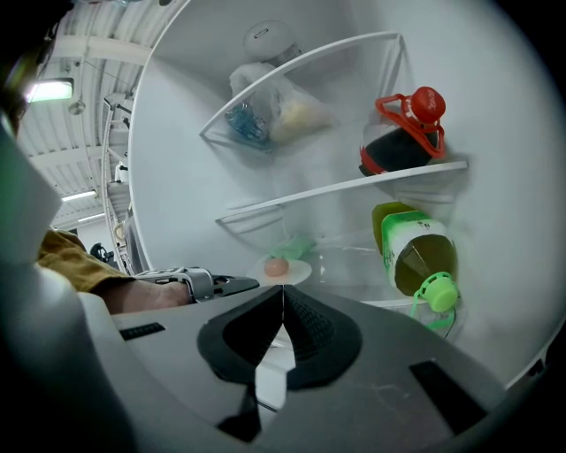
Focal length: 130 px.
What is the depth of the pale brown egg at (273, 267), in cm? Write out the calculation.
True size ≈ 5.7 cm
Opposite edges: (263, 267), (288, 267)
Apparent size = 288 − 263 = 25 px
Distance = focal length × true size / apparent size = 130 × 5.7 / 25 = 29.6 cm
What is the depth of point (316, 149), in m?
0.41
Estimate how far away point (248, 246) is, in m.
0.35
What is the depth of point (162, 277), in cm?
12.2
